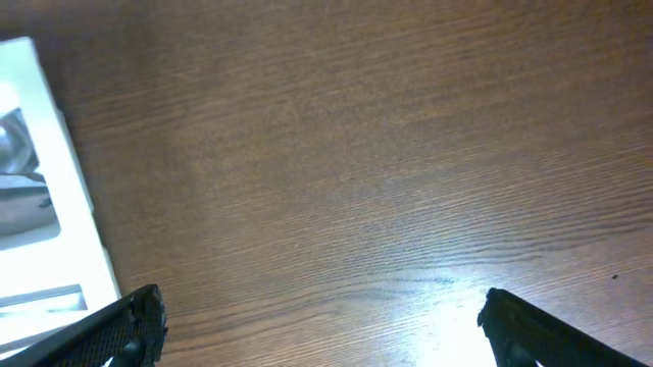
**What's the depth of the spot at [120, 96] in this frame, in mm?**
about 251 mm

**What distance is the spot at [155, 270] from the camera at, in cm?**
about 26.1 cm

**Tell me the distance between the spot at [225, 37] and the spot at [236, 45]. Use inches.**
about 0.4 in

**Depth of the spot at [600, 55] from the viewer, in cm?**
about 25.9 cm

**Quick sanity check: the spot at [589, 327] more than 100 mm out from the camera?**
yes

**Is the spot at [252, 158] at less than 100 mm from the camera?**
no

